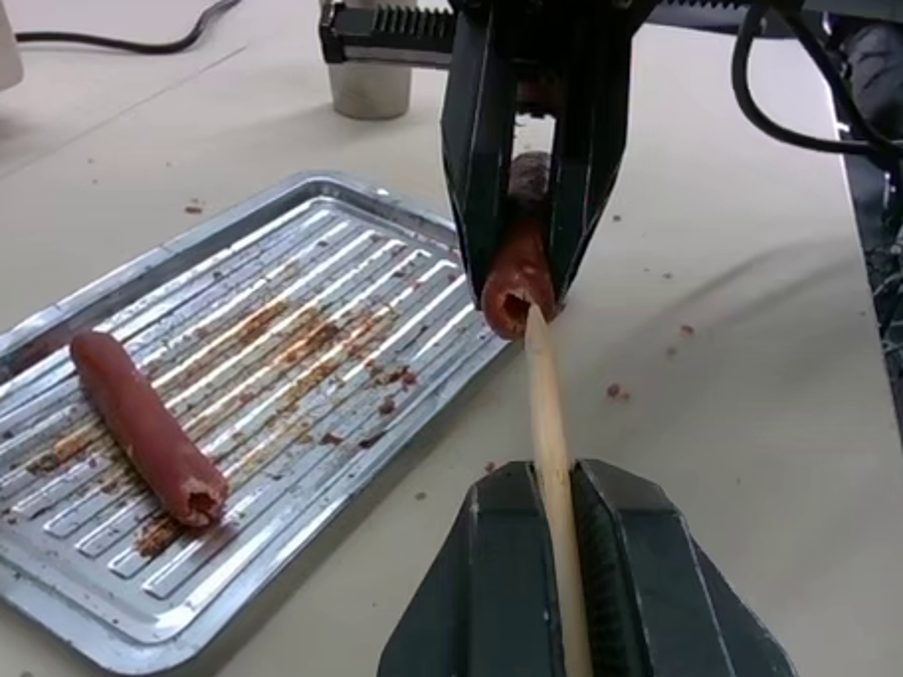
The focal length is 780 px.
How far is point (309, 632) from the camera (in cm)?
18.6
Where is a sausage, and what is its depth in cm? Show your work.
Position in the image: (189, 485)
Opposite edges: (120, 447), (166, 412)
Apparent size = sqrt((166 - 120)^2 + (447 - 412)^2) = 58 px
Actual size ≈ 1.6 cm
Distance from the camera = focal length * actual size / apparent size = 780 * 1.6 / 58 = 21.5 cm
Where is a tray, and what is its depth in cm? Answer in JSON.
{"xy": [307, 327], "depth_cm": 28.5}
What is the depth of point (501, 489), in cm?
8.3
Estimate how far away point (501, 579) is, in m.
0.069
